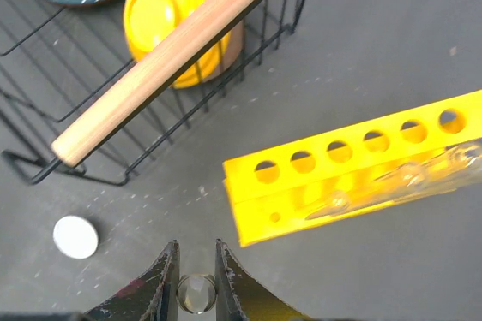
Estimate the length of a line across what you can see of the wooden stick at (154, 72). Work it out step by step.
Actual span ≈ 1.8 cm
Edge pixels: (142, 59), (164, 83)
Span in the image = √((164 − 142)² + (83 − 59)²) = 33 px
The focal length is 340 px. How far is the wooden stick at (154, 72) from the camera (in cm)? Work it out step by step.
Distance from the camera = focal length × actual span ÷ span in the image = 340 × 1.8 ÷ 33 = 18.5 cm
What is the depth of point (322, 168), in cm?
28.7
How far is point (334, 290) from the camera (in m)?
0.36
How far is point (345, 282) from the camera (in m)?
0.36
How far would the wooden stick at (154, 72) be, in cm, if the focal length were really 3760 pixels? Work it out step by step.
Distance from the camera = focal length × actual span ÷ span in the image = 3760 × 1.8 ÷ 33 = 205.1 cm
